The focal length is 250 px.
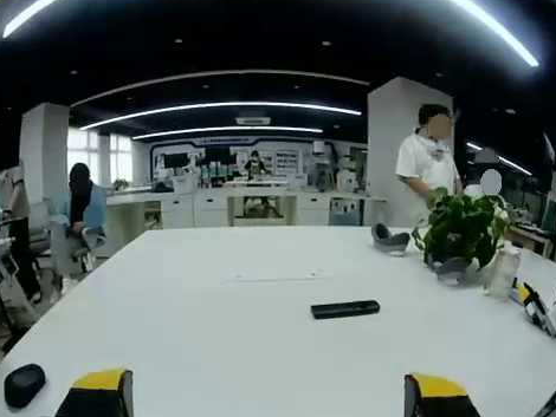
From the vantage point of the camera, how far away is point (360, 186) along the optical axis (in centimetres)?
301.0

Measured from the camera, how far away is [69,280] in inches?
45.95

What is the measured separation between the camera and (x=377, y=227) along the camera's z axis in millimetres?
903

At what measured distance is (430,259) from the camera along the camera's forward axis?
0.686m

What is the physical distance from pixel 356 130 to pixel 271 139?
1.514m

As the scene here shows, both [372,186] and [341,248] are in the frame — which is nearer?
[341,248]

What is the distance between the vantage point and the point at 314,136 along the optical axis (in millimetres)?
4281

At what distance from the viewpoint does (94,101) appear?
7.439ft

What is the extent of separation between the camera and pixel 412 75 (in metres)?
1.921

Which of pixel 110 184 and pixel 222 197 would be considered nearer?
pixel 222 197

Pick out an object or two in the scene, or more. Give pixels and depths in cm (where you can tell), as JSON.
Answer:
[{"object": "white table", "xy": [234, 349], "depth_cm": 34.8}, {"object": "black mouse", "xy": [24, 385]}, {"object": "black remote control", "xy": [344, 310], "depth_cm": 45.6}]

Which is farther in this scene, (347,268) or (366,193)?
(366,193)

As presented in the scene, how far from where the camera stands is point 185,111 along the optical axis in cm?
347.6

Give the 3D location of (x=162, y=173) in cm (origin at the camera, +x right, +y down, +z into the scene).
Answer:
(-169.4, -57.3, 342.0)

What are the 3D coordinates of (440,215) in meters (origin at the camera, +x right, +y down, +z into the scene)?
(0.507, 0.003, 0.663)

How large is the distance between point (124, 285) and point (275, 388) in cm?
48.7

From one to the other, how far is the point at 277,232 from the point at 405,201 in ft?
4.940

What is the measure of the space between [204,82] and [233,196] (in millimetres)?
1405
